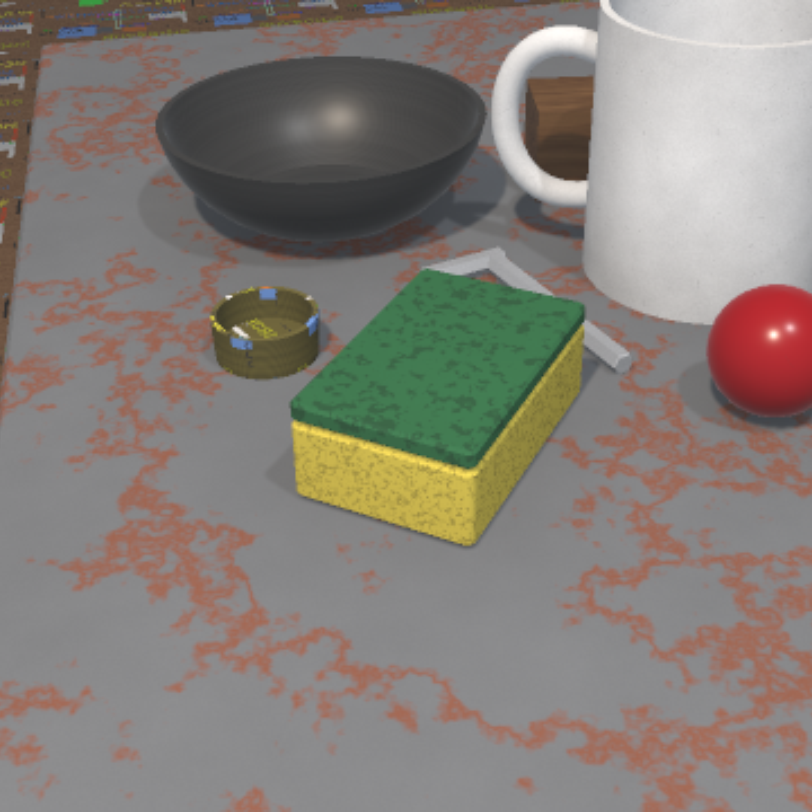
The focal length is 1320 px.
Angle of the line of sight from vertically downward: 56°
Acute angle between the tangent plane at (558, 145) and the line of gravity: 0°
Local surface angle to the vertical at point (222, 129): 34°
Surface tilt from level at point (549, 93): 0°
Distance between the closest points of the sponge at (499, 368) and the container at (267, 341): 3.0 cm
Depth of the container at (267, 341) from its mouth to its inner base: 1.1 cm
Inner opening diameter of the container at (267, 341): 3.2 cm
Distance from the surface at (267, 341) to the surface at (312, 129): 17.1 cm
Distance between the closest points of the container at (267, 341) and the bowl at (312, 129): 3.4 cm
